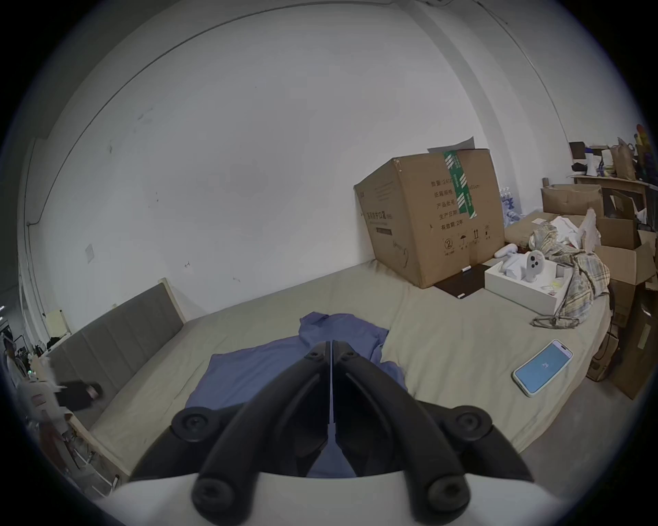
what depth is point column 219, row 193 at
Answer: Close to 1.087 m.
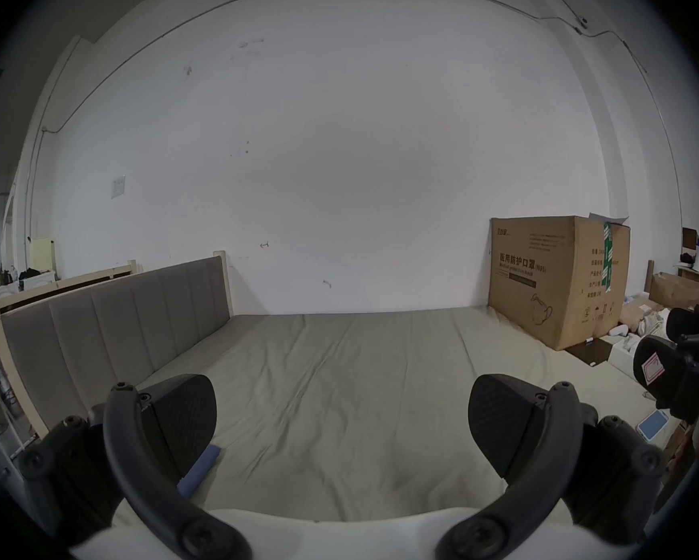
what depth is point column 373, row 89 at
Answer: Close to 0.975 m.
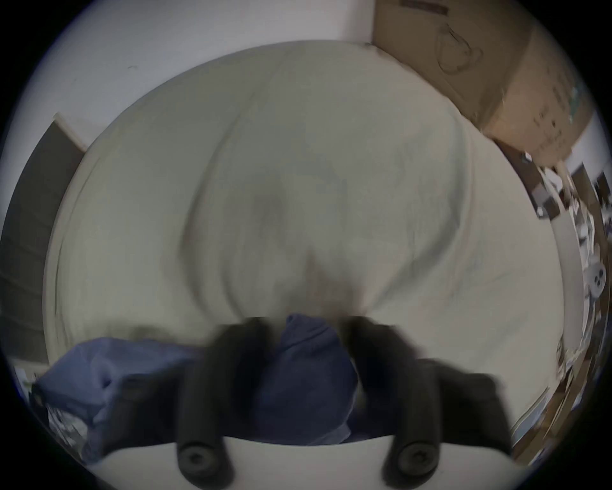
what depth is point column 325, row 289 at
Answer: Close to 0.105 m.
